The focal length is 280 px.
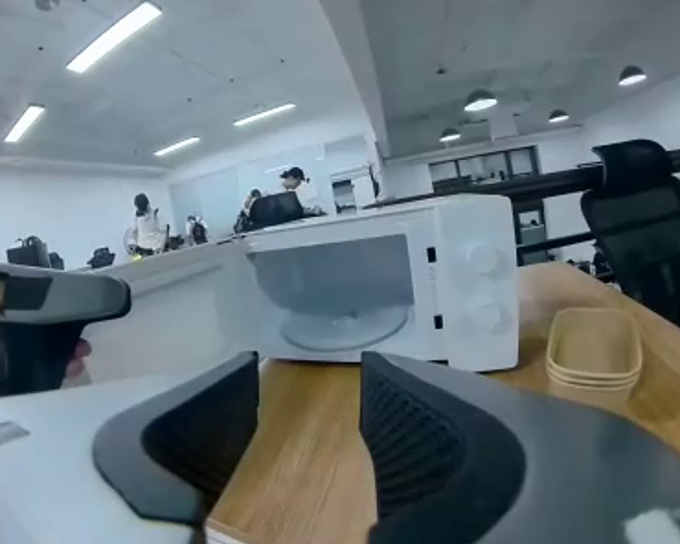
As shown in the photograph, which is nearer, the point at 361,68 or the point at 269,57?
the point at 361,68

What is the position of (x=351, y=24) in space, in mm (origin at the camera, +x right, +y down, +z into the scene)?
(112, -1497, 1294)

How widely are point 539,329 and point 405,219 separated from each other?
1.081 ft

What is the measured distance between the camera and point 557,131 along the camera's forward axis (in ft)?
15.977

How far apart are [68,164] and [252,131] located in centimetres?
360.4

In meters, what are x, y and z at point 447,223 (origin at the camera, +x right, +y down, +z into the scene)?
(0.137, -0.059, 0.341)

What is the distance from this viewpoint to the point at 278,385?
46.1 centimetres

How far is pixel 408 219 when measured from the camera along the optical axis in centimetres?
38.2

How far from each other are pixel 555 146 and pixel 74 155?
382.42 inches

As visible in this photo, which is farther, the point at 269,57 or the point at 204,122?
the point at 204,122

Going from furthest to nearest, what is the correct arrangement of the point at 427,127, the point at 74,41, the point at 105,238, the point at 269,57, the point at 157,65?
the point at 427,127, the point at 105,238, the point at 269,57, the point at 157,65, the point at 74,41

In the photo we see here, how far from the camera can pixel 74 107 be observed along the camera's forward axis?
2.605 m

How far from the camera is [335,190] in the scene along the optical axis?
16.652 feet

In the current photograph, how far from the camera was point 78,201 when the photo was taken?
3657 mm

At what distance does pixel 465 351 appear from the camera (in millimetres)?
382

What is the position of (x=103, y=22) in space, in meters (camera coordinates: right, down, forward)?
(-2.454, -2.503, 1.535)

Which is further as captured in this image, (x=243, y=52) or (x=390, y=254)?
(x=243, y=52)

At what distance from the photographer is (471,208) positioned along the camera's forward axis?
0.327 meters

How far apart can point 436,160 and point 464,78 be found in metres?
1.817

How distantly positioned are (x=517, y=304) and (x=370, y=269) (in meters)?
0.375

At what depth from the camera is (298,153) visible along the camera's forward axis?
15.788 ft

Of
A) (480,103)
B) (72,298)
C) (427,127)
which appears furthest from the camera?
(427,127)

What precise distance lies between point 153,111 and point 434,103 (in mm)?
5283
